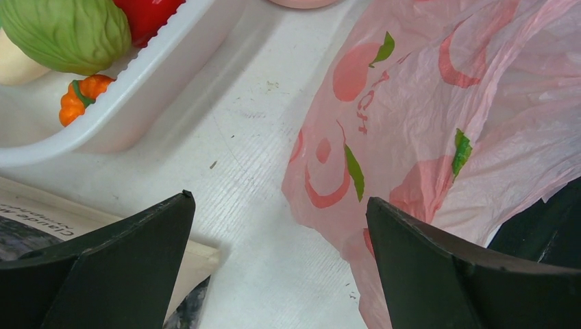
Prompt: is the pink bag at (446, 116) more right than the gripper fingers
Response: yep

Prompt: Do we move right or left to line up with the round green vegetable at (68, 31)?
Response: left

Prompt: Given the gripper's current pointing direction, how far ahead of the fingertips is the round green vegetable at (68, 31)? Use cm. Digits only.
Response: 17.1

Prompt: Is the gripper going to be short of the pink bag at (446, 116) even after moving 4.5 cm in the direction it points?
Response: nope

